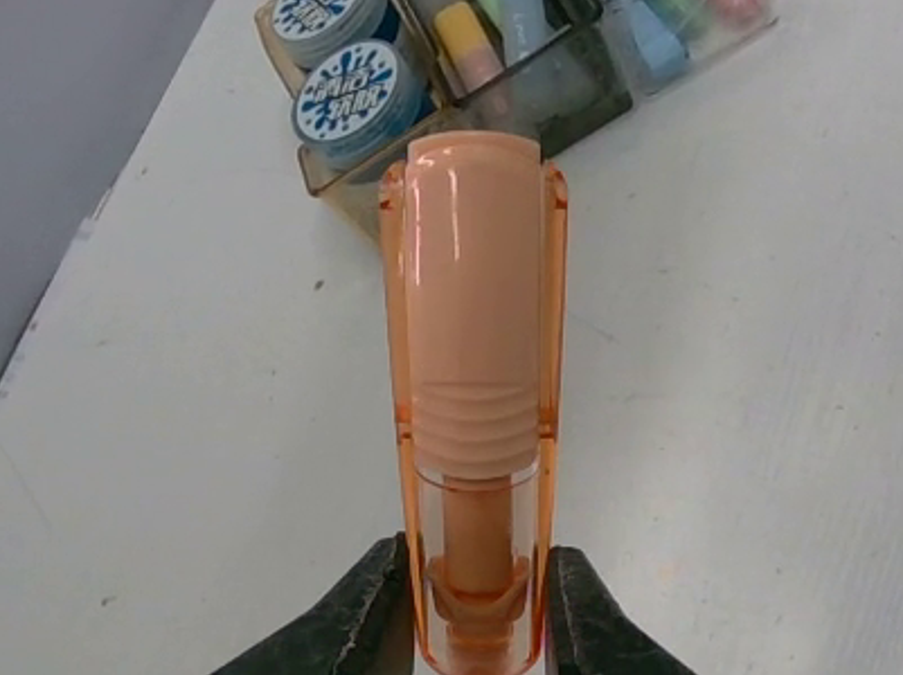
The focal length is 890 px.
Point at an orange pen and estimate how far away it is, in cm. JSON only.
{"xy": [474, 205], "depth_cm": 12.0}
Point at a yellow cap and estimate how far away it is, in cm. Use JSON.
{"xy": [458, 30], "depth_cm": 49.2}
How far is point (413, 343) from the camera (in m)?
0.129
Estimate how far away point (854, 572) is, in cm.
32.6
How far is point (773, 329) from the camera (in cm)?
37.4
